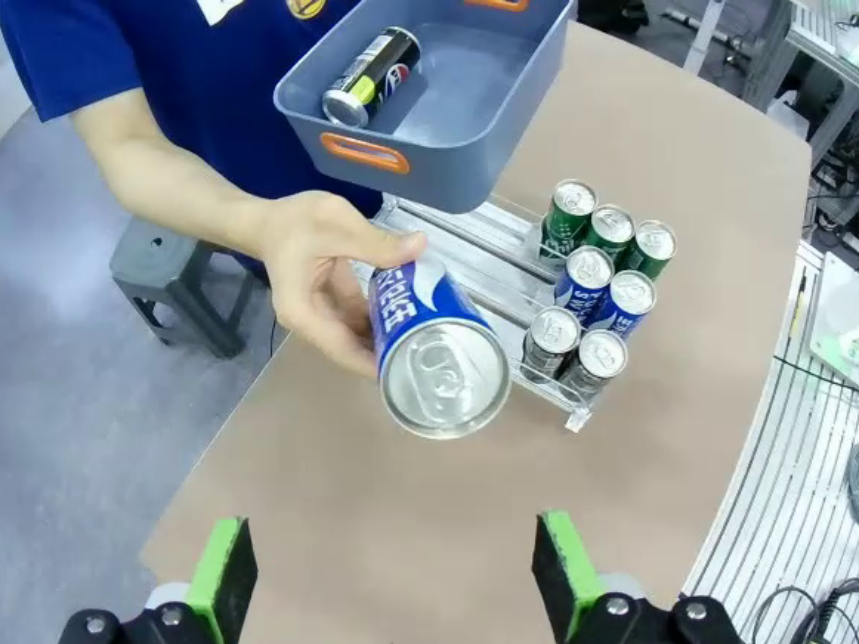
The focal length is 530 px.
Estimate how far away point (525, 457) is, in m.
0.61
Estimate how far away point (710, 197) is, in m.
0.71
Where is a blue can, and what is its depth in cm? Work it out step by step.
Location: (581, 284)
Edges: (563, 272), (603, 292)
Apparent size = sqrt((603 - 563)**2 + (292 - 272)**2) = 45 px
True size ~ 4.7 cm
Distance from the camera = focal length * true size / apparent size = 530 * 4.7 / 45 = 55.4 cm
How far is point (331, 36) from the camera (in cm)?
43.8
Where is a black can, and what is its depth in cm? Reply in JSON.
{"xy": [374, 74], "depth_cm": 44.7}
